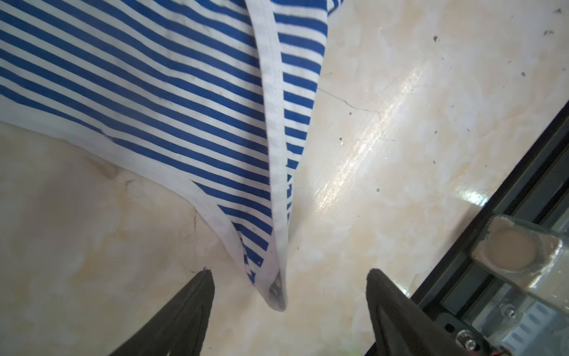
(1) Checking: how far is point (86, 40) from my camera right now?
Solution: It's roughly 4.6 inches from the lens.
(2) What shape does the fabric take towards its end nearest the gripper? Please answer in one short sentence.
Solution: The fabric tapers to a narrow point.
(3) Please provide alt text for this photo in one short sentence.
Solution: A robotic gripper is positioned near a navy-and-white striped cloth with white edging on a glossy cream surface.
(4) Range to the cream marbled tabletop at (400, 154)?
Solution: 5.9 inches from the camera.
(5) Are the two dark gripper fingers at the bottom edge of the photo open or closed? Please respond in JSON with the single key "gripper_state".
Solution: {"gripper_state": "open"}
